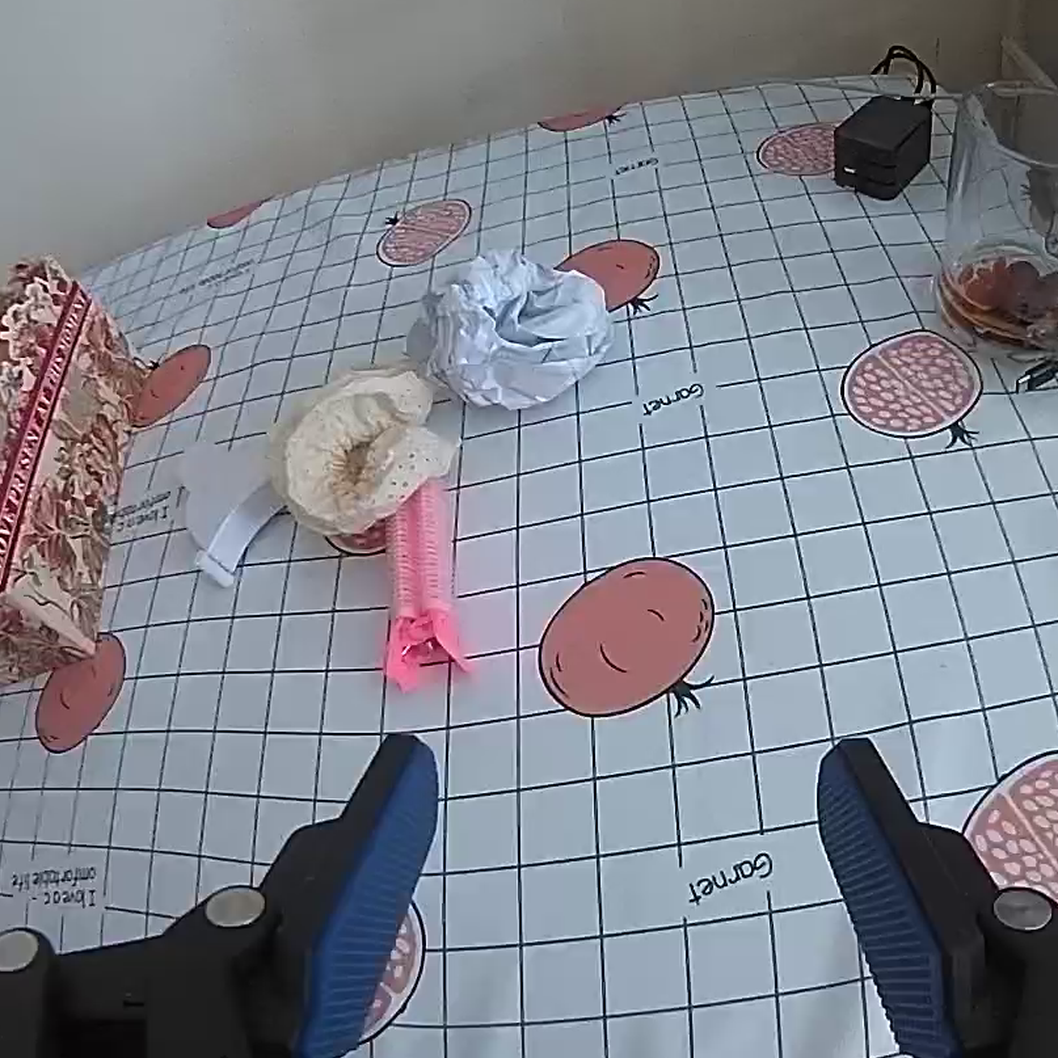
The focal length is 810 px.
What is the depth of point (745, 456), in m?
0.353
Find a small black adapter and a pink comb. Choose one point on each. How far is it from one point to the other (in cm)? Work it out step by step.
Small black adapter: pixel (879, 148), depth: about 40.9 cm
Pink comb: pixel (420, 532), depth: about 33.7 cm
Offset in the image plane: about 32.3 cm
Depth offset = 40.9 - 33.7 = 7.2 cm
Total distance = sqrt(offset in the image plane^2 + depth offset^2) = sqrt(32.3^2 + 7.2^2) = 33.1 cm
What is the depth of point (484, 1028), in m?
0.244
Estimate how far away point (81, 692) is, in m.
0.353
